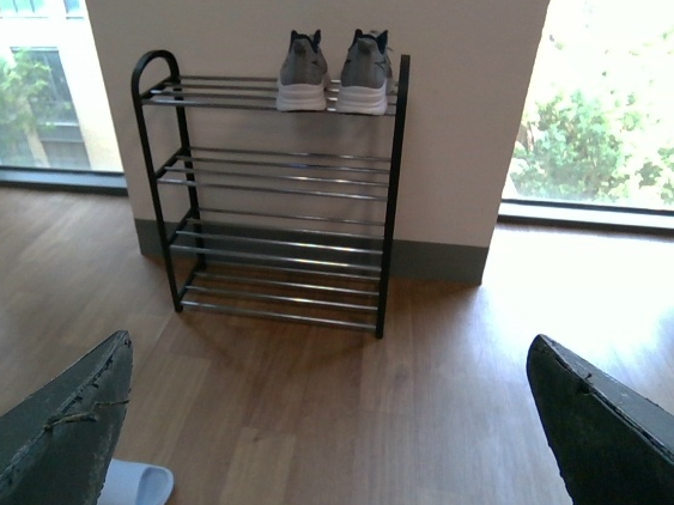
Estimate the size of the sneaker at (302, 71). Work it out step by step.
Real size ~ 12.0 cm
Edge pixels: (302, 35), (302, 109)
Size in pixels = 109 - 35 = 74 px
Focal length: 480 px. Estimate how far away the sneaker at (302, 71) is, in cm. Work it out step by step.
Distance = focal length * real size / size in pixels = 480 * 12.0 / 74 = 77.8 cm
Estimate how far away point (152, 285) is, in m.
1.226
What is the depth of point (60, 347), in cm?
106.7
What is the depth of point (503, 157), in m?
1.044
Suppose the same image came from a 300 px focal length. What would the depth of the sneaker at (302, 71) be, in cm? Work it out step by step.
Distance = focal length * real size / size in pixels = 300 * 12.0 / 74 = 48.6 cm
